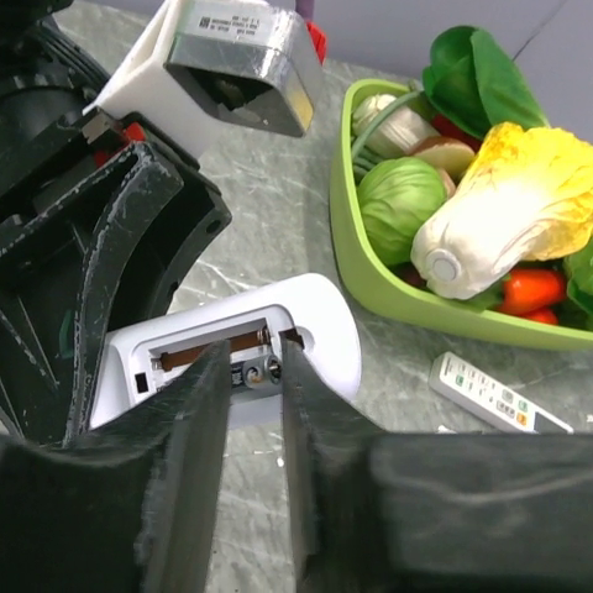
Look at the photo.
**Question:** What distance lies between the dark battery at (264, 370) and the tips of the gripper? Round it.
**Answer:** I estimate 1 centimetre.

